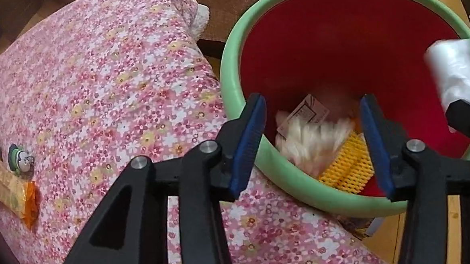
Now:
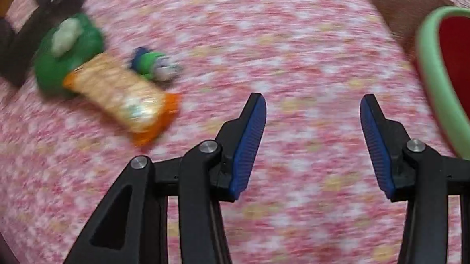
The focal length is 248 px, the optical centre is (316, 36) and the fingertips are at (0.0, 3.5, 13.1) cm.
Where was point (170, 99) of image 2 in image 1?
[30, 187]
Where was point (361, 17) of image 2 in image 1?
[158, 50]
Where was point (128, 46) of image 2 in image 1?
[8, 147]
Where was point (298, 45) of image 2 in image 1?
[100, 108]
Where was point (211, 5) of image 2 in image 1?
[47, 86]
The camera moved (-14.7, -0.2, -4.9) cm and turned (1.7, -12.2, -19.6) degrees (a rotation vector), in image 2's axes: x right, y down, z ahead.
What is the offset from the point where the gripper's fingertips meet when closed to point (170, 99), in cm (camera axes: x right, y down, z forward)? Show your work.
Same point in image 1: (30, 187)
Lens distortion: too large to triangulate
Depth by eye ≈ 15.5 cm
Right of the camera ≈ -10.7 cm
Down from the camera ≈ 4.7 cm
From the fingertips = (right, down, depth) − fingertips = (-10.7, 4.7, 15.5) − (0.0, 3.5, 13.1) = (-10.7, 1.2, 2.4) cm
Between the fingers? no
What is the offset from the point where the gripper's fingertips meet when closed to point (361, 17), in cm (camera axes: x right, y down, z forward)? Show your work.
Same point in image 1: (158, 50)
Lens distortion: too large to triangulate
Depth by eye ≈ 26.8 cm
Right of the camera = (x − centre x) × depth ÷ focal length = (361 − 316) × 26.8 ÷ 248 = 4.9 cm
Down from the camera = (y − centre y) × depth ÷ focal length = (17 − 36) × 26.8 ÷ 248 = -2.1 cm
From the fingertips = (right, down, depth) − fingertips = (4.9, -2.1, 26.8) − (0.0, 3.5, 13.1) = (4.9, -5.6, 13.7) cm
Between the fingers? no
